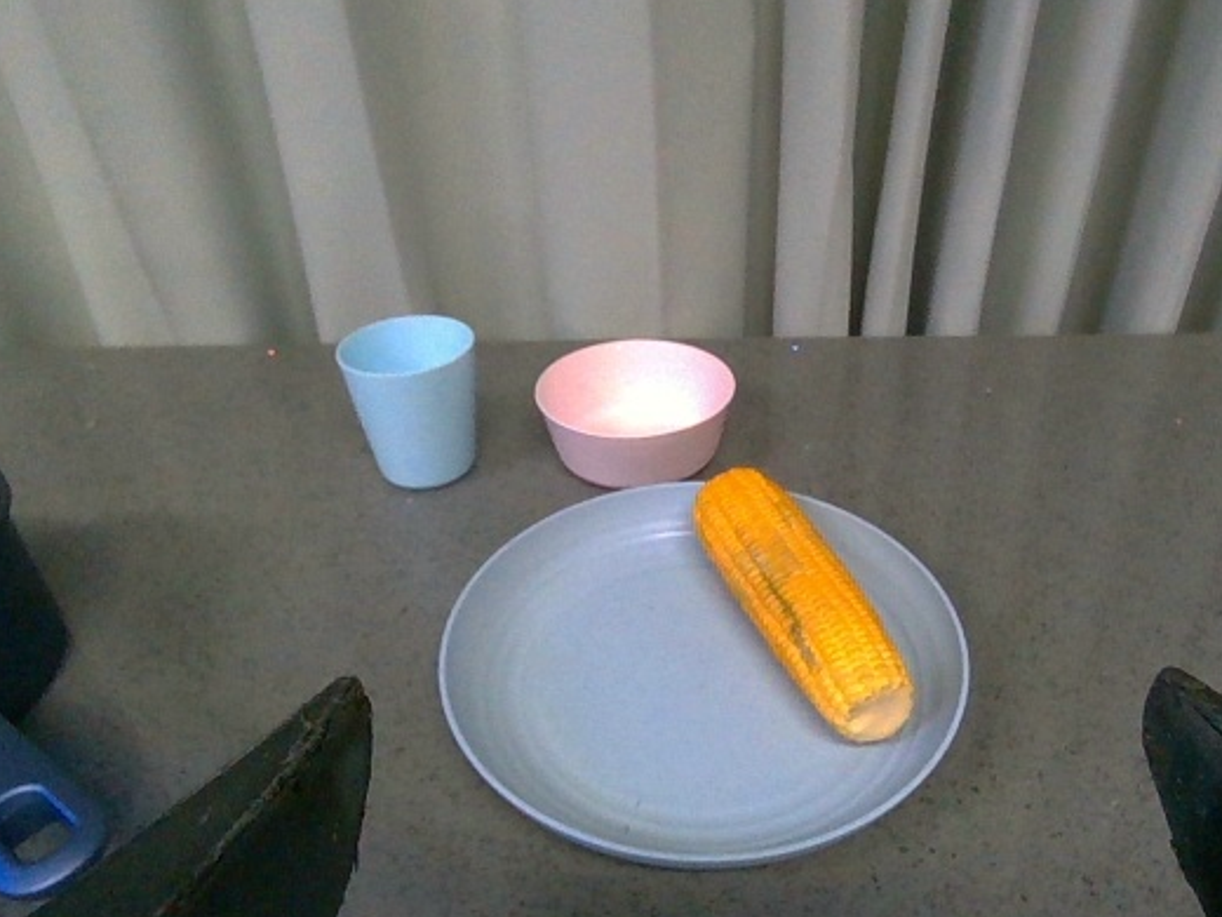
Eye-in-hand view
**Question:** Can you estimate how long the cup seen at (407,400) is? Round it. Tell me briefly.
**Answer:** It's 0.10 meters long.

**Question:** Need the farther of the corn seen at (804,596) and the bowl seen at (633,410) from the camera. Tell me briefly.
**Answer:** I'd go with the bowl.

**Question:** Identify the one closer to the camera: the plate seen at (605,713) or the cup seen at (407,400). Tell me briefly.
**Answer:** the plate

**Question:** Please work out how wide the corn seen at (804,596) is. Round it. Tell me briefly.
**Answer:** Something like 0.05 meters.

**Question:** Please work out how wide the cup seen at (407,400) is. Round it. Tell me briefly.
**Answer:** Looks like 0.07 meters.

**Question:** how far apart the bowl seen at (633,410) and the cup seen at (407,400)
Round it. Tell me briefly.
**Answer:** My estimate is 0.15 meters.

